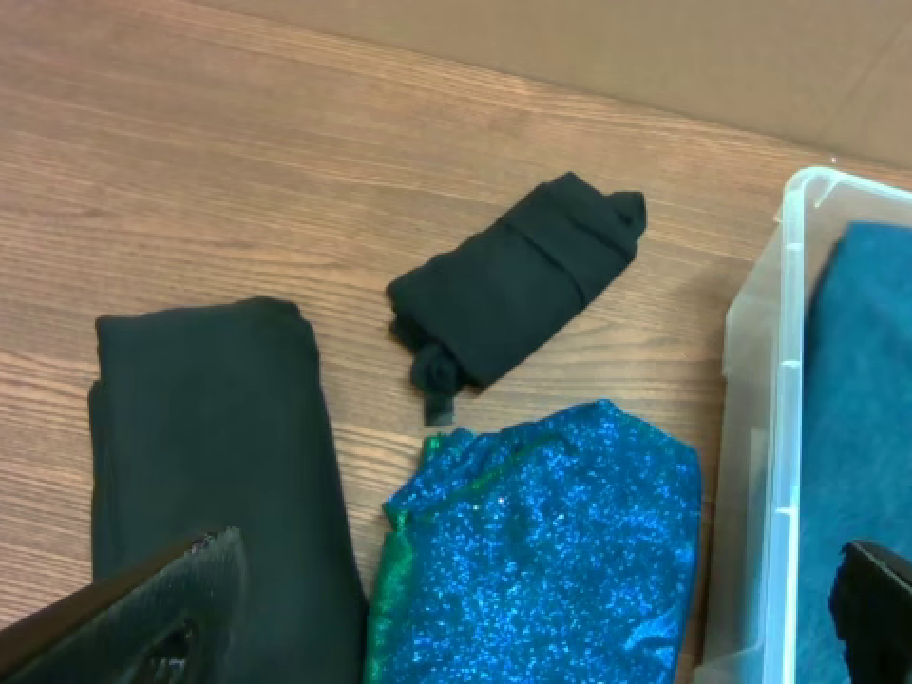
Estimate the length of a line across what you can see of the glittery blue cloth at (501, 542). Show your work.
True size ~ 17.4 cm
Edge pixels: (386, 542), (698, 542)
Size in pixels = 698 - 386 = 312 px
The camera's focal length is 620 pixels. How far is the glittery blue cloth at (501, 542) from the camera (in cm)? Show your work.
Distance from the camera = focal length * true size / size in pixels = 620 * 17.4 / 312 = 34.6 cm
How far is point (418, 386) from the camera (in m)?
0.409
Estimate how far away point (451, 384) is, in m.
0.409
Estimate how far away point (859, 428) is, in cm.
33.2
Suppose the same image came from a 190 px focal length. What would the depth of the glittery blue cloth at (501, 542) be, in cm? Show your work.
Distance from the camera = focal length * true size / size in pixels = 190 * 17.4 / 312 = 10.6 cm
